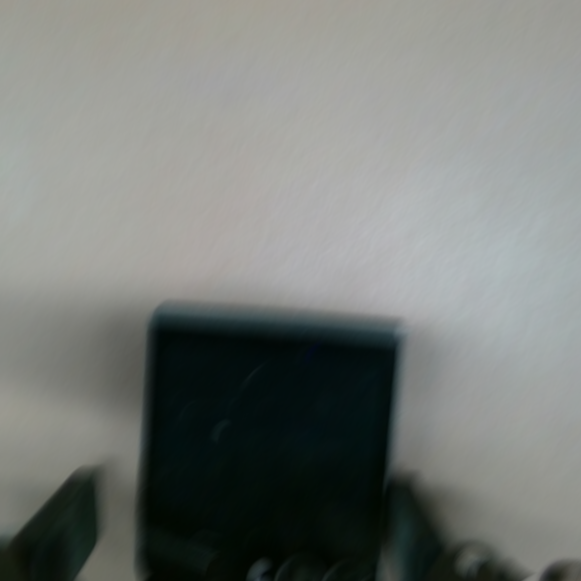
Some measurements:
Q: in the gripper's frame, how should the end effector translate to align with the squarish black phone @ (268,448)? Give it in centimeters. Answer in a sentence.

Slide 0.7 cm to the right and 2.4 cm up.

